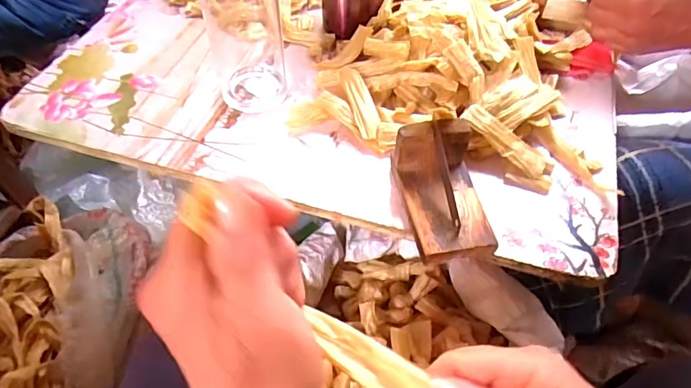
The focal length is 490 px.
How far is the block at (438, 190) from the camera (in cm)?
39.8
